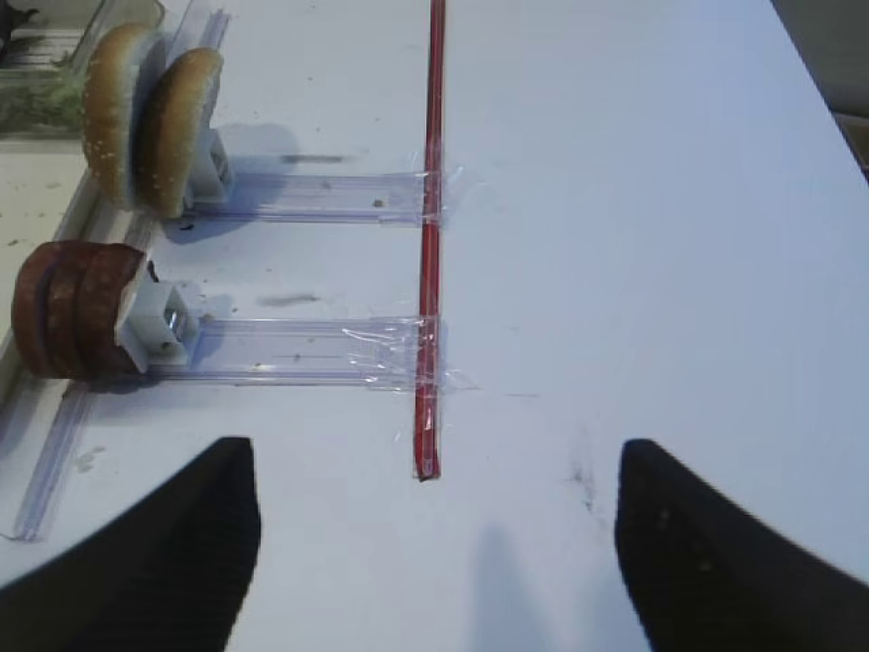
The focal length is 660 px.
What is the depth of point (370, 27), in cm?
51.0
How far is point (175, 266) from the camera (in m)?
0.368
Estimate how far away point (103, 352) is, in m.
0.290
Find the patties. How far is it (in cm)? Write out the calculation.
Location: (76, 306)
Opposite edges: (76, 379), (78, 239)
Size in the image = sqrt((78 - 76)^2 + (379 - 239)^2) = 140 px
Real size ≈ 6.3 cm
Depth = focal length * real size / size in the image = 660 * 6.3 / 140 = 29.7 cm
